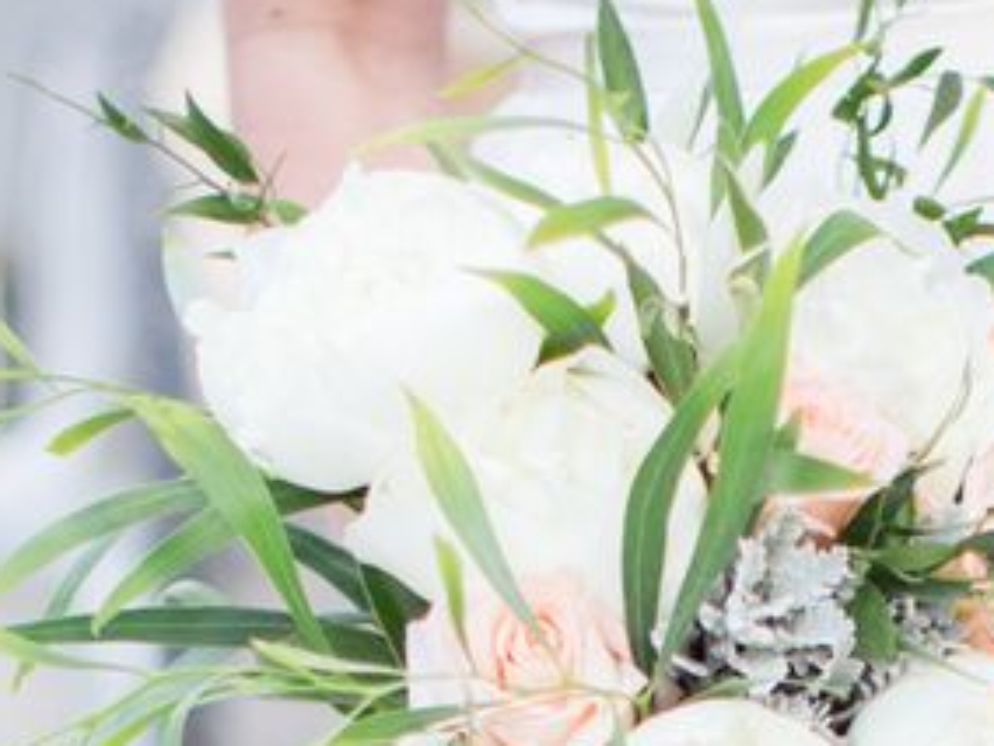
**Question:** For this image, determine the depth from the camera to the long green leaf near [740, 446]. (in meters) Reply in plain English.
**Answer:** It's about 1.46 m away.

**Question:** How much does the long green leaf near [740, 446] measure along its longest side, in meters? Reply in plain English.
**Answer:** Best guess, 0.12 m.

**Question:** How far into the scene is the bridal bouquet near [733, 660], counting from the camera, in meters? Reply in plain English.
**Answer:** 1.50 m.

